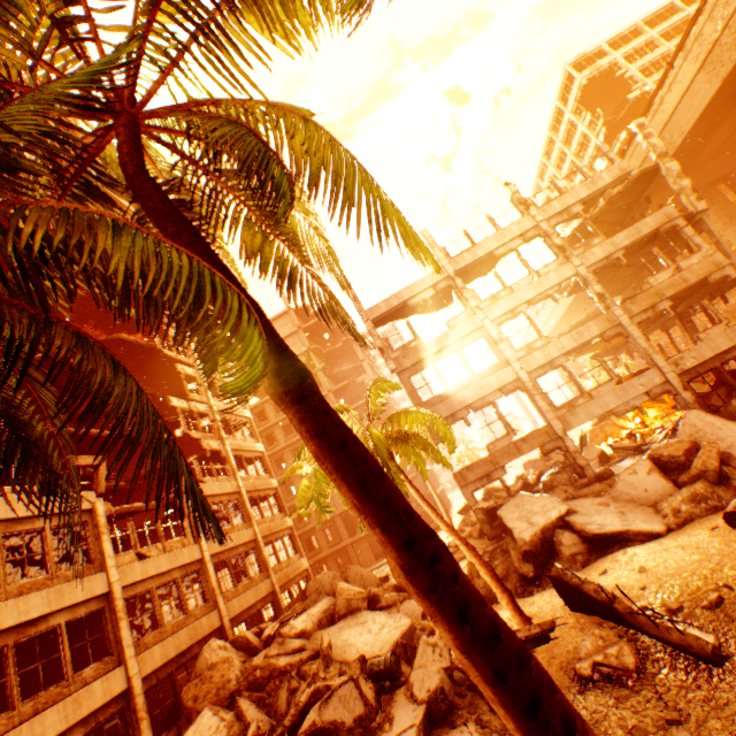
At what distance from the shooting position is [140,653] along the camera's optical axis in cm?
1281

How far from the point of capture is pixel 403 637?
12750mm

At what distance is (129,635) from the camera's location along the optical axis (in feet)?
41.4

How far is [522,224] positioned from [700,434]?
464 inches

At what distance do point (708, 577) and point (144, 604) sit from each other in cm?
2692

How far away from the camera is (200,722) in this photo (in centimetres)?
1058

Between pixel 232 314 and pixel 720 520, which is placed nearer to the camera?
pixel 232 314

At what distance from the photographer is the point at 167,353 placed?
23.9 m

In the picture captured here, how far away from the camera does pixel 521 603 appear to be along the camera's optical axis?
37.9ft

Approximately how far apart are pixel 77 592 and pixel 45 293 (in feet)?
45.2

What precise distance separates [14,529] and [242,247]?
1249cm

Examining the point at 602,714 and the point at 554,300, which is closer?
the point at 602,714

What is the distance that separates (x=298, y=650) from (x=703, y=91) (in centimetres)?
3571

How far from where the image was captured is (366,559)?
37.9m

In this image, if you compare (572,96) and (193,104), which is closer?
(193,104)

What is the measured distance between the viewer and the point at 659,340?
59.7 m

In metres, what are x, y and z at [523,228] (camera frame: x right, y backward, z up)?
(7.86, -18.56, 7.05)

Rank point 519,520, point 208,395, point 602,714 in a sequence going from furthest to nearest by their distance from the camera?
point 208,395 → point 519,520 → point 602,714

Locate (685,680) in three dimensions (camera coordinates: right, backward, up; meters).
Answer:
(5.24, -6.06, -5.14)

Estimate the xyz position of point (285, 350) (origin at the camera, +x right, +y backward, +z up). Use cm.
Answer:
(-60, -270, 13)

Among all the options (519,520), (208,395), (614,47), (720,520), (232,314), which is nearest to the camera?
(232,314)

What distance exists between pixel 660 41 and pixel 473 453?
56848mm

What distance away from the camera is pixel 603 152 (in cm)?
1872
